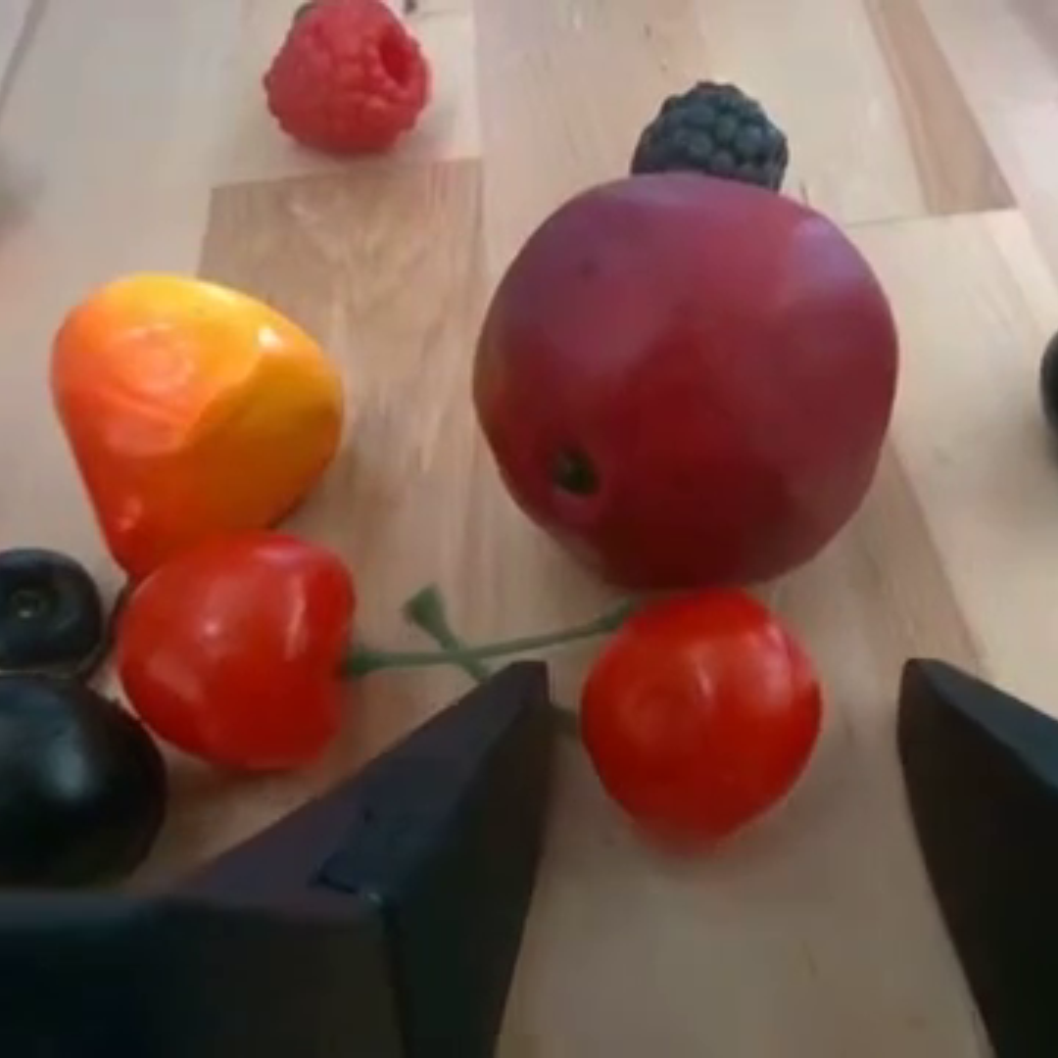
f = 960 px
If you ran a tape measure from the lens to each object, which of the red round fruit at pixel (700, 695) or the dark berry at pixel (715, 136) would give the smaller reading? Answer: The red round fruit
To push the dark berry off the nearer of the photo's left and right edges, which side of it do I poke, left or right? Answer: Left
From the camera's view, would pushing the dark berry on its left side make it slide toward the blueberry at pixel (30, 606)? Answer: No
If objects in the photo were listed from top to bottom, which of the red round fruit at pixel (700, 695) or the dark berry would come later? Answer: The red round fruit
In image terms, which way, right or left, should the gripper shift to go from the blueberry over to the red round fruit at pixel (700, 695)? Answer: Right
Which of the blueberry or the dark berry would a wiper moving downward from the image's top border reach sooner? Answer: The dark berry
